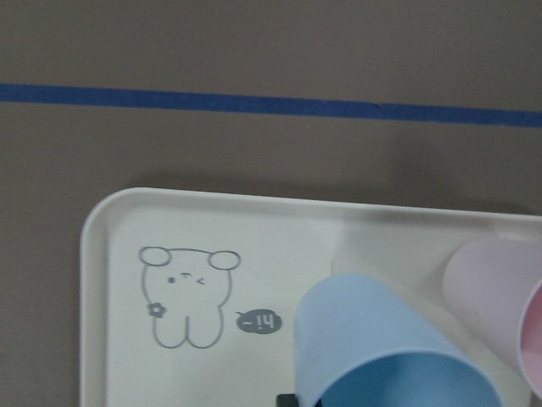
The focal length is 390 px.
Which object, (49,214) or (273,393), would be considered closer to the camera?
(49,214)

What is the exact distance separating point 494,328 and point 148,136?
0.204 meters

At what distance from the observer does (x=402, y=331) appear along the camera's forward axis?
6.80 inches

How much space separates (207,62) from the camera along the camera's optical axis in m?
0.225

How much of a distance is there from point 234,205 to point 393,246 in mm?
101

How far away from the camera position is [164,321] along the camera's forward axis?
0.237 meters

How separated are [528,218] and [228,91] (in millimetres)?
198

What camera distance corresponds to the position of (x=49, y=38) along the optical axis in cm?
21.6

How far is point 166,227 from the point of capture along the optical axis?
0.230 meters

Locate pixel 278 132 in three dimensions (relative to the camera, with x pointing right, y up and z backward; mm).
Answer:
(4, 43, -233)

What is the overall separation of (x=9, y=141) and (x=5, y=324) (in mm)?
106

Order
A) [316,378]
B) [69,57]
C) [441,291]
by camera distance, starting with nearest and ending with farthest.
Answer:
[316,378] < [69,57] < [441,291]

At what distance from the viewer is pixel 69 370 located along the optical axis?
0.234 meters

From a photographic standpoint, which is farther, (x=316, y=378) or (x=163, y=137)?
(x=163, y=137)

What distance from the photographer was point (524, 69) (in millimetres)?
243

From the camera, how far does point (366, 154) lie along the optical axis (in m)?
0.239

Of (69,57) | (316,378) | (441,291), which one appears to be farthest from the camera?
(441,291)

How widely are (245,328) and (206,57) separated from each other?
0.532ft

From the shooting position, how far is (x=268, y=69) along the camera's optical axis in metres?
0.229

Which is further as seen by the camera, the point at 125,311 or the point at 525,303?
the point at 125,311

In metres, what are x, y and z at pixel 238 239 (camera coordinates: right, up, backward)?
(-0.020, -0.020, -0.235)

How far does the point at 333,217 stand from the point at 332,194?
0.014 meters

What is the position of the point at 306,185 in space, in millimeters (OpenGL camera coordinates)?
(21, 12, -238)
